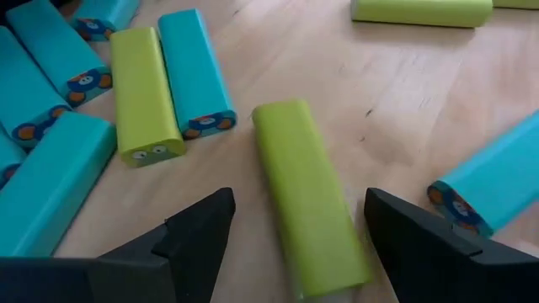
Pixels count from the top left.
[request] Which one are the fingertips closer to: the teal block at pixel <44, 194> or the lime-yellow block at pixel <150, 141>?
[reply] The answer is the lime-yellow block.
